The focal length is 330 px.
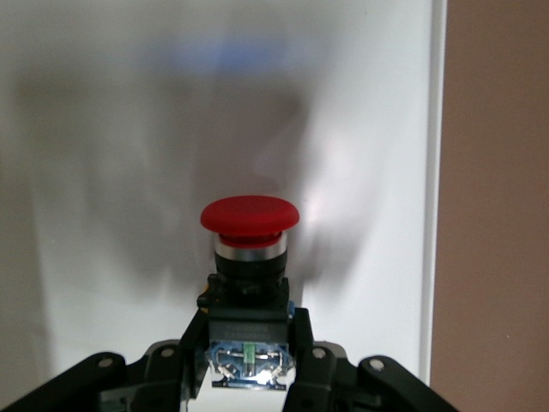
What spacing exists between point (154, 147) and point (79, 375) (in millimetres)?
100

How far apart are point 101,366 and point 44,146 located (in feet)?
0.363

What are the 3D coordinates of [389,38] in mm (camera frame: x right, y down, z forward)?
(52, -78, 153)

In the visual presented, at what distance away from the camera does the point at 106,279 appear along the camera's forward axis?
0.173 m

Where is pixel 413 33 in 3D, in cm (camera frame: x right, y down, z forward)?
(6.3, -8.1, 15.2)

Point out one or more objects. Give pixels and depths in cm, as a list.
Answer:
- red button [250,226]: 11.8 cm

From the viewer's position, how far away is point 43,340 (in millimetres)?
179

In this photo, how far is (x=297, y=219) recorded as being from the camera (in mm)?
128

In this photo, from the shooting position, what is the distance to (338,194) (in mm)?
167

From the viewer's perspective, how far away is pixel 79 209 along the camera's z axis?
16.5cm

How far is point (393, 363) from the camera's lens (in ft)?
0.358

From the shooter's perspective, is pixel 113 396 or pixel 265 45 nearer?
pixel 113 396

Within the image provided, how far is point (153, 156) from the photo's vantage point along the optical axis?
161 millimetres

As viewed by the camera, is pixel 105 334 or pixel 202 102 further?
pixel 105 334

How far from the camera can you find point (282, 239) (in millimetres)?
126

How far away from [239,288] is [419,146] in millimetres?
110

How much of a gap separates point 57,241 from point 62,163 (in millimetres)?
40

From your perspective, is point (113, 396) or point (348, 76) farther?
point (348, 76)
